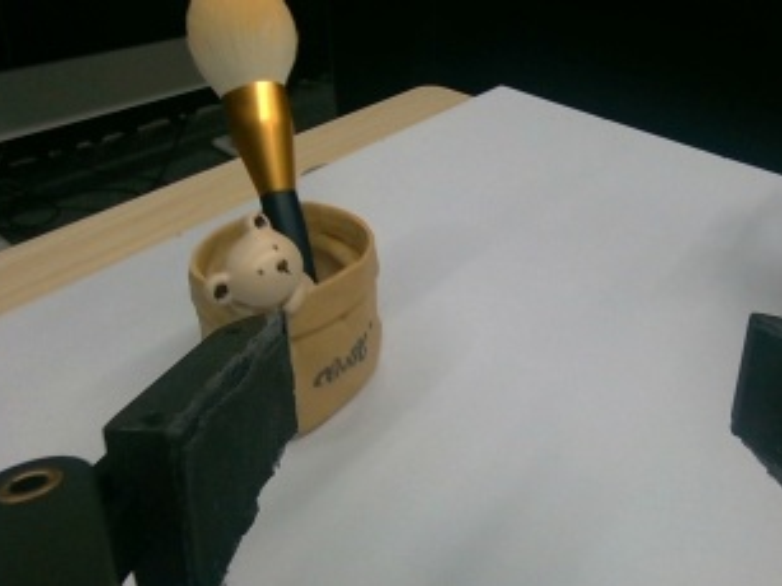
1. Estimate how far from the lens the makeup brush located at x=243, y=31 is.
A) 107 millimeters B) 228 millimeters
B
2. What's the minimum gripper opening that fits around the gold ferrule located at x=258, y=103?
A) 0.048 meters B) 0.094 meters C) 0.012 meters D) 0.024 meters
D
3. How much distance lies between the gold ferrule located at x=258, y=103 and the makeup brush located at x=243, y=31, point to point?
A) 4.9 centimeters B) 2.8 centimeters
B
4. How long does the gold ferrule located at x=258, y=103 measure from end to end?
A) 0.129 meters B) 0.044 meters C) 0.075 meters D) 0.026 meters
B
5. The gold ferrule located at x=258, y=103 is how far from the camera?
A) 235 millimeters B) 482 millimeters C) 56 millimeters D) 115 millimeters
A
